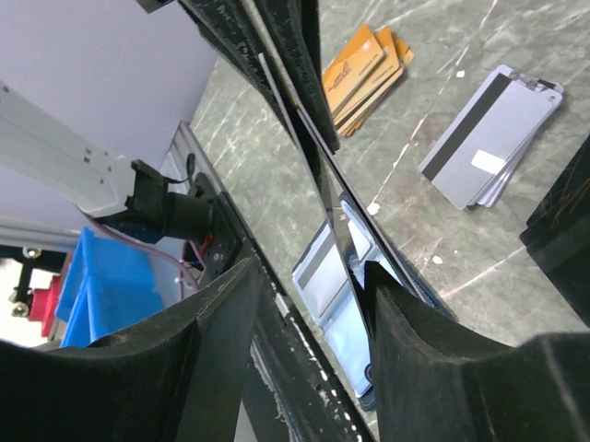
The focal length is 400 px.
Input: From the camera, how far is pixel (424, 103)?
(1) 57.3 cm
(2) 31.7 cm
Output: (2) 31.7 cm
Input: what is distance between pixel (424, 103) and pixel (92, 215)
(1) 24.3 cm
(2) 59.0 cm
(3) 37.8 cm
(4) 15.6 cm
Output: (3) 37.8 cm
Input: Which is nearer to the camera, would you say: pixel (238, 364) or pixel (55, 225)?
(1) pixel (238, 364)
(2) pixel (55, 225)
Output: (1) pixel (238, 364)
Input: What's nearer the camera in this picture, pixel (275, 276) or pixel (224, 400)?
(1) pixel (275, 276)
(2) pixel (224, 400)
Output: (2) pixel (224, 400)
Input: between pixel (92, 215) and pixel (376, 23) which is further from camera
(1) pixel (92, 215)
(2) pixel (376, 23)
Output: (1) pixel (92, 215)
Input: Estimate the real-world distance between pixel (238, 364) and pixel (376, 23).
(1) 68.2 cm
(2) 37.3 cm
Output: (2) 37.3 cm
